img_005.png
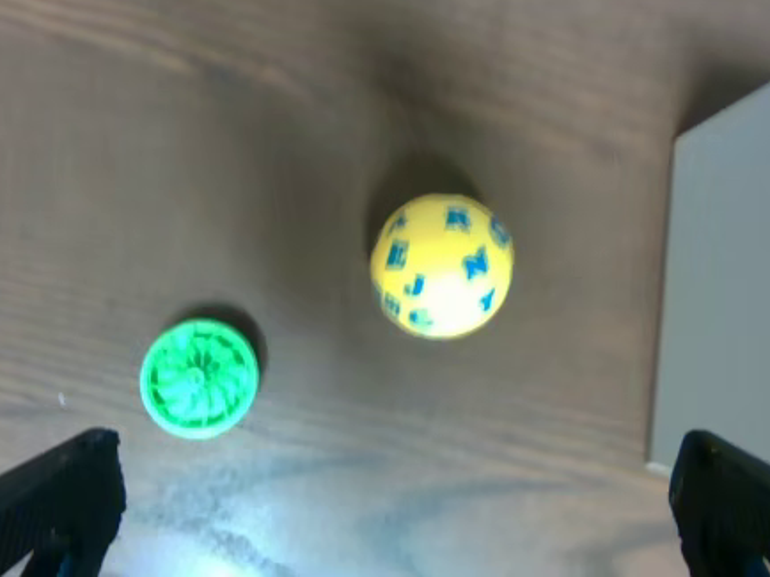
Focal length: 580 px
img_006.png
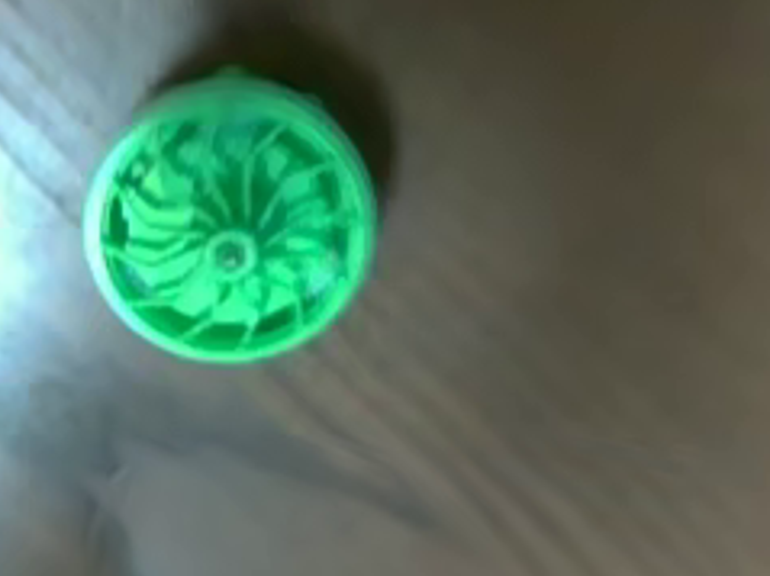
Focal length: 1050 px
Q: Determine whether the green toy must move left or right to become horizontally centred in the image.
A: right
